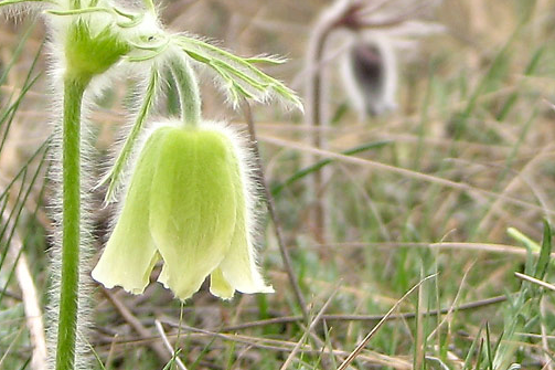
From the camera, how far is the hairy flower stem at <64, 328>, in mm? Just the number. 441
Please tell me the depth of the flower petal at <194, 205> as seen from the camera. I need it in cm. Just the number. 43.2
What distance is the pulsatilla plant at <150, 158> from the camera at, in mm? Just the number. 435
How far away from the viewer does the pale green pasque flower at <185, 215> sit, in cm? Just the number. 43.1
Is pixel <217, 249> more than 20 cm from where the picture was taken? yes
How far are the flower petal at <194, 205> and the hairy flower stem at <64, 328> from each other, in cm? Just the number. 4.3
